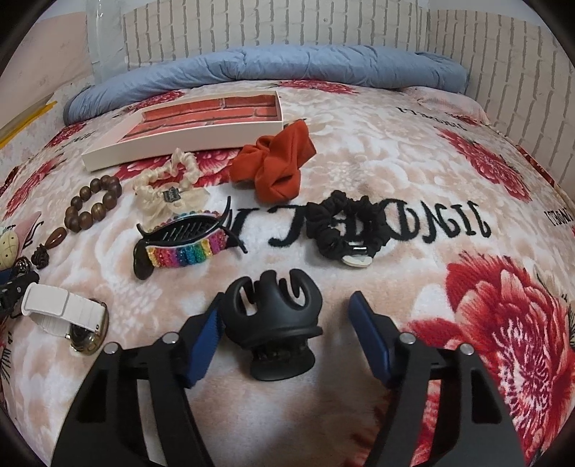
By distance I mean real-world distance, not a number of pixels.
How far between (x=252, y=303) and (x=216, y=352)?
3.4 centimetres

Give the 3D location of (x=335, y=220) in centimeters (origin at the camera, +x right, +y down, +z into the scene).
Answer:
(3.9, -1.2, 17.7)

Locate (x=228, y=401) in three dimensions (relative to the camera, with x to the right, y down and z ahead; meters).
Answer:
(-0.029, 0.080, 0.082)

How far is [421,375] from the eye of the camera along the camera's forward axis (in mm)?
51

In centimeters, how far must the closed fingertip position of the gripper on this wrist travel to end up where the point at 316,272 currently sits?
2.4

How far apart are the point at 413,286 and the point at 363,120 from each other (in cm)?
34.0

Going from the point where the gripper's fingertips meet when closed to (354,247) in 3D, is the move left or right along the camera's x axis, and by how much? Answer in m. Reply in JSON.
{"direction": "right", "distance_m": 0.044}

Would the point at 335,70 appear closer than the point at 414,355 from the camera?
No

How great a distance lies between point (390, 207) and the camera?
0.184 m

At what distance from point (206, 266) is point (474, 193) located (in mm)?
330

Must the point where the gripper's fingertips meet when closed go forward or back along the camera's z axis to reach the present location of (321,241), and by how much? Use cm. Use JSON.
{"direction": "forward", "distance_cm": 1.9}

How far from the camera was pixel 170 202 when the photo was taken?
171 mm

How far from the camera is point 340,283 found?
0.440 ft

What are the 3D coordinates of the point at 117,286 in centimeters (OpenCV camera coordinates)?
(-12.7, 3.8, 12.5)

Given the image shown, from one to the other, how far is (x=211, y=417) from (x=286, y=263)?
0.350 feet

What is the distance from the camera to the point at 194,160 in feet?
0.623

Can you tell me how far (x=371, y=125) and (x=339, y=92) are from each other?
29.6 centimetres

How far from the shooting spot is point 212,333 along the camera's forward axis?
9.0cm

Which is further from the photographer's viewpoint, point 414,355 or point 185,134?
point 185,134

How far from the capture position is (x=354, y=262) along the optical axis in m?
0.140

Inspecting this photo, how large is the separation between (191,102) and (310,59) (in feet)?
1.762

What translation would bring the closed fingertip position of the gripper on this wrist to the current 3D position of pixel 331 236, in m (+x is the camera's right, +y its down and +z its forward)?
(0.028, -0.036, 0.017)

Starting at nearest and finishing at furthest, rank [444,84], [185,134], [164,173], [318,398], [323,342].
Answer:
[318,398], [323,342], [164,173], [185,134], [444,84]

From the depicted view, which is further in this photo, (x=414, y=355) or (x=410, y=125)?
(x=410, y=125)

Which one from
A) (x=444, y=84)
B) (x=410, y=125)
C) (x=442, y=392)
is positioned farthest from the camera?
(x=444, y=84)

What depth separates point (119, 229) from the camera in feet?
0.541

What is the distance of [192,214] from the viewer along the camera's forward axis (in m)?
0.153
